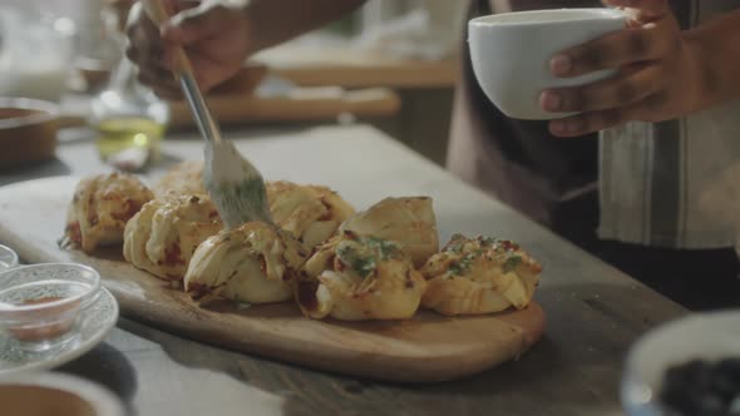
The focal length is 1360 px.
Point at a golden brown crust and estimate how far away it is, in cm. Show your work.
Location: (359, 281)
Edge pixels: (297, 281), (424, 282)
Apparent size = sqrt((424 - 297)^2 + (282 - 281)^2) = 127 px
True size ≈ 8.7 cm
Depth = focal length * true size / apparent size = 1360 * 8.7 / 127 = 93.2 cm
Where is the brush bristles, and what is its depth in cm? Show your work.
Location: (242, 202)
Edge pixels: (211, 198), (267, 203)
Apparent size = sqrt((267 - 211)^2 + (203 - 198)^2) = 56 px
True size ≈ 4.3 cm
Depth = focal length * true size / apparent size = 1360 * 4.3 / 56 = 104.4 cm
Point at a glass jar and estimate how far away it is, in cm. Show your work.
Location: (128, 118)
Edge pixels: (121, 59), (139, 162)
Apparent size = sqrt((139 - 121)^2 + (162 - 59)^2) = 105 px
True size ≈ 11.4 cm
Depth = focal length * true size / apparent size = 1360 * 11.4 / 105 = 147.7 cm
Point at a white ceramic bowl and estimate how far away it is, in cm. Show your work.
Location: (532, 53)
Edge pixels: (478, 79), (622, 13)
Apparent size = sqrt((622 - 478)^2 + (79 - 13)^2) = 158 px
True size ≈ 10.8 cm
Depth = focal length * true size / apparent size = 1360 * 10.8 / 158 = 93.0 cm
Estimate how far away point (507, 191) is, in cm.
136.9
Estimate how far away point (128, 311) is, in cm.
98.0
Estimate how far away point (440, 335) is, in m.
0.915
